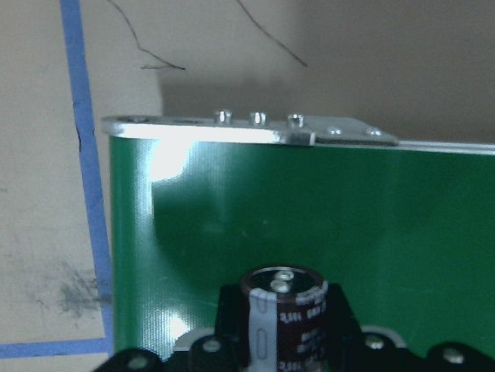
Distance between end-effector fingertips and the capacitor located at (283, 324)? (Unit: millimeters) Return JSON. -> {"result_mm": 30}
